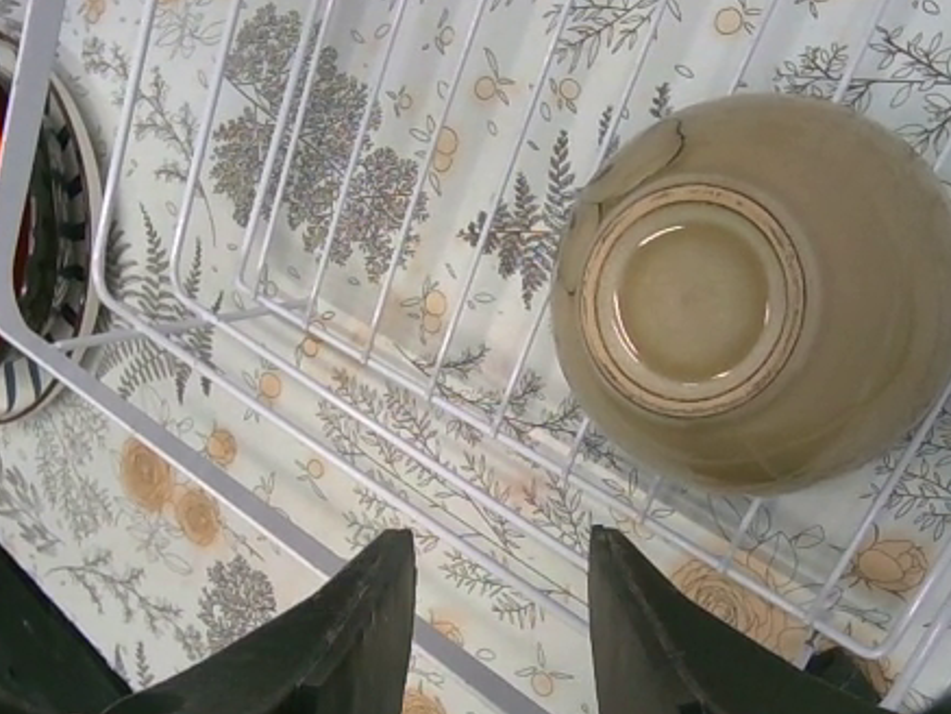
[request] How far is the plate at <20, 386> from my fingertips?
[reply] 40.5 cm
